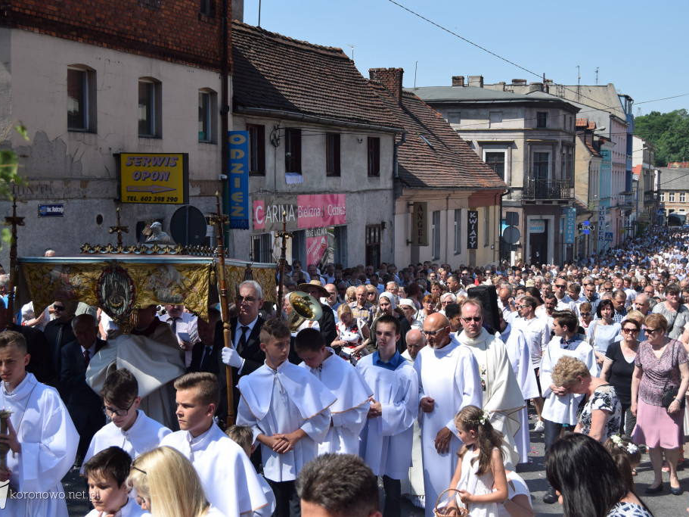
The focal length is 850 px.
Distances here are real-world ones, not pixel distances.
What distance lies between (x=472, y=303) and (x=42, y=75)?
9.03 m

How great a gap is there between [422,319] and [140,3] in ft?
27.0

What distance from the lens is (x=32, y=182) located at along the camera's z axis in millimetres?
13493

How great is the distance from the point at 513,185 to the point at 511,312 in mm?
36894

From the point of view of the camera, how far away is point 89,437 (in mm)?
7846

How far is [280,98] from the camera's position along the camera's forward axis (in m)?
21.3

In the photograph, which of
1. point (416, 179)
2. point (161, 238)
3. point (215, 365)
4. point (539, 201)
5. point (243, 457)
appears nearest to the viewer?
point (243, 457)

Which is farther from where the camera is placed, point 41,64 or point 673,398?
point 41,64

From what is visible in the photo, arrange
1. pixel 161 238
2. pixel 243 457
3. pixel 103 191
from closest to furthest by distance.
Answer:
pixel 243 457 < pixel 161 238 < pixel 103 191

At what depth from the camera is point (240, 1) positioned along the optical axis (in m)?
24.7

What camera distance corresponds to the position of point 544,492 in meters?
8.66

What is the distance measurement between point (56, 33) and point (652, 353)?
10.6 metres

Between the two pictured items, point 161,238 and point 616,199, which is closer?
point 161,238

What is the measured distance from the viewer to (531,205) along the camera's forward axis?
50.0 meters

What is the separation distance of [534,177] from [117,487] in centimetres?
4668

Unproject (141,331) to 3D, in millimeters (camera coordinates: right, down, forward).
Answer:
(-1702, 610, 7141)

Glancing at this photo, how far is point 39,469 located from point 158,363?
5.34 feet

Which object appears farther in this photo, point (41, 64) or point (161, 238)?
point (41, 64)

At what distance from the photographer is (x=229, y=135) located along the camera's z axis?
1868 cm

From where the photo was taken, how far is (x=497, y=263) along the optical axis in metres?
41.1

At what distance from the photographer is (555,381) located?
6487mm

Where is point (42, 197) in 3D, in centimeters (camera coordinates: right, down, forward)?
(-488, -99, 1377)

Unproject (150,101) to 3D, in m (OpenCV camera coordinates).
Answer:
(-3.83, -3.11, 16.83)
